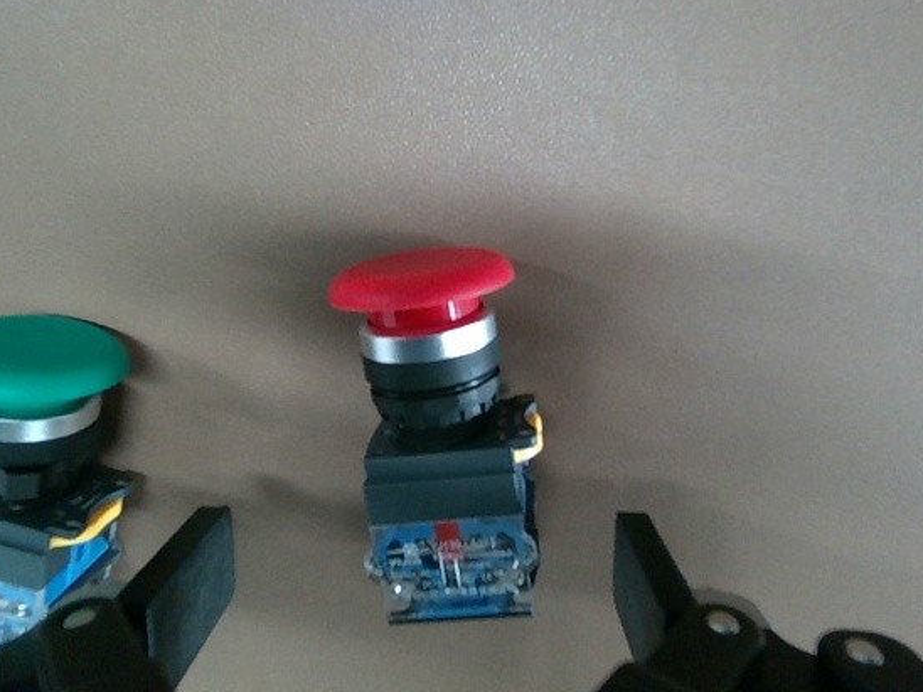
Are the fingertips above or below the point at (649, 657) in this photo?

above

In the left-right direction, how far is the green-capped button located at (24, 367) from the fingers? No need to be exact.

left: 8 cm

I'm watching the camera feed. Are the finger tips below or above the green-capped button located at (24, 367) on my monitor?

below

